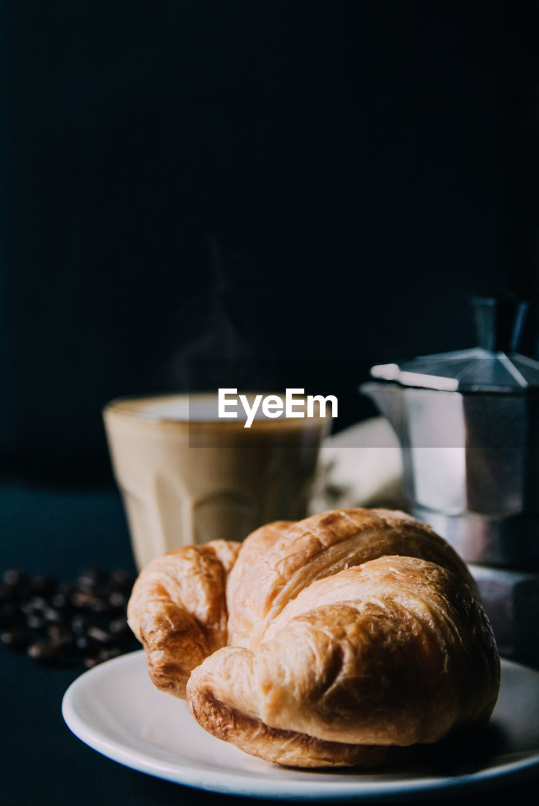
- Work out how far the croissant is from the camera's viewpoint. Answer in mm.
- 420 mm
